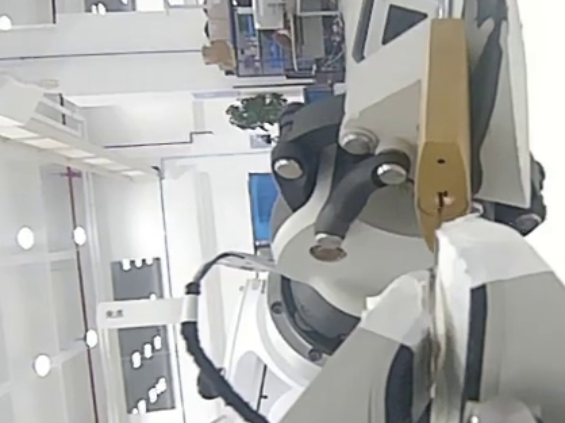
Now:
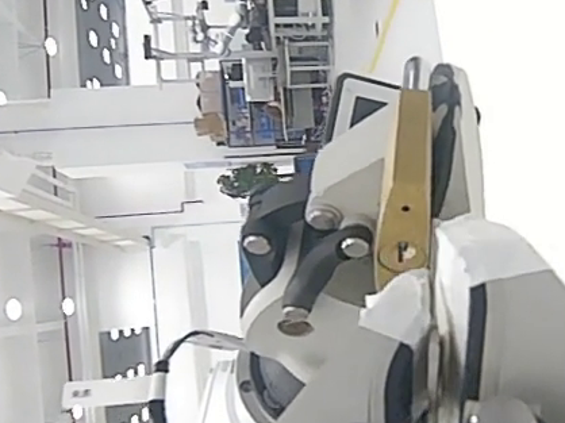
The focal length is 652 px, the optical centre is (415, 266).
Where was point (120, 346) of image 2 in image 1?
[132, 276]
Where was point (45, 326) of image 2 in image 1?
[57, 255]
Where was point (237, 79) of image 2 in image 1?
[245, 5]
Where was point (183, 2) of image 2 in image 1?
out of view
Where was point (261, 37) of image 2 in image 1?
out of view
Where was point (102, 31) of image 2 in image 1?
out of view
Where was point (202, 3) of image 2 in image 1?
out of view
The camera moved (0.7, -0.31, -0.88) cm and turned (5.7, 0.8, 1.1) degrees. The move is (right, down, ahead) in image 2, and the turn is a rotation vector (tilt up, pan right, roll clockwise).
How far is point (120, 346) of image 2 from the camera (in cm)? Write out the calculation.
Same point in image 1: (132, 276)
Lens distortion: too large to triangulate
Depth ≈ 613.7 cm
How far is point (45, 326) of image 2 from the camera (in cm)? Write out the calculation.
Same point in image 1: (57, 255)
Lens distortion: too large to triangulate
Depth ≈ 572.7 cm
